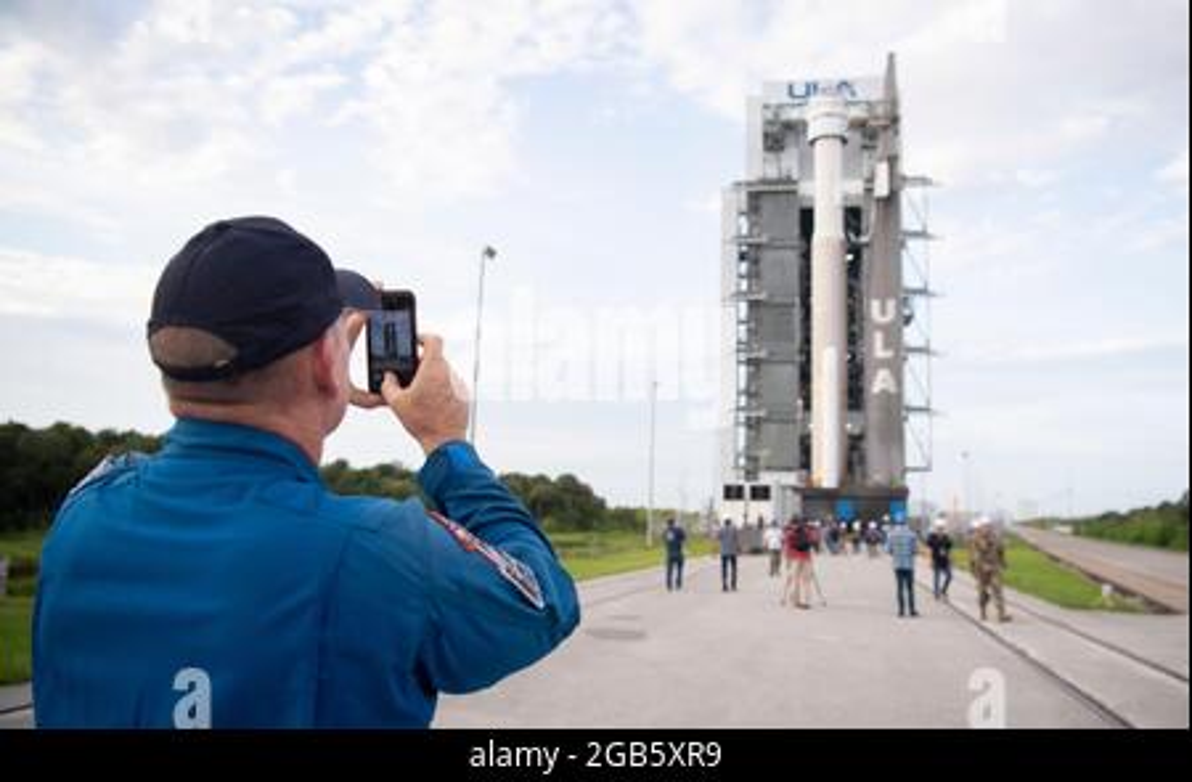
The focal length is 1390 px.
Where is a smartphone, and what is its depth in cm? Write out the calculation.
Position in the image: (393, 340)
Edges: (377, 393), (398, 292)
Apparent span = √((398 − 377)² + (393 − 292)²) = 103 px
Real span ≈ 14.1 cm
Depth = focal length × real span / apparent span = 1390 × 14.1 / 103 = 190.3 cm
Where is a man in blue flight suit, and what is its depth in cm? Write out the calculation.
Position in the image: (268, 531)
Edges: (162, 277), (380, 722)
Apparent span = √((380 − 162)² + (722 − 277)²) = 496 px
Real span ≈ 61.3 cm
Depth = focal length × real span / apparent span = 1390 × 61.3 / 496 = 171.8 cm
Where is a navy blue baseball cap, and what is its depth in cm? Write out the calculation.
Position in the image: (252, 292)
Edges: (154, 306), (366, 279)
Apparent span = √((366 − 154)² + (306 − 279)²) = 214 px
Real span ≈ 26.7 cm
Depth = focal length × real span / apparent span = 1390 × 26.7 / 214 = 173.4 cm
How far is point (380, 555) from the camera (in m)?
1.679
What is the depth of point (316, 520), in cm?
168.2
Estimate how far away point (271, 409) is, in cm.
178.4
